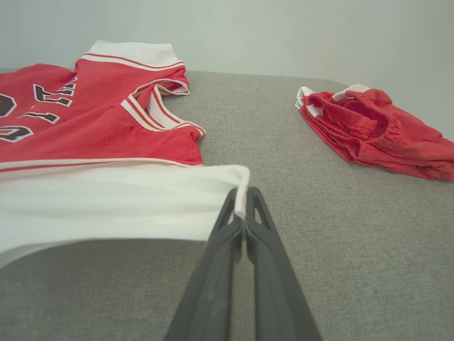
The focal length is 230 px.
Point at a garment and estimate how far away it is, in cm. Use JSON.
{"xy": [379, 138], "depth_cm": 22.2}
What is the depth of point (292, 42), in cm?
59.4
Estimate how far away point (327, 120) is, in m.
0.282
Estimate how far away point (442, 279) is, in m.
0.173
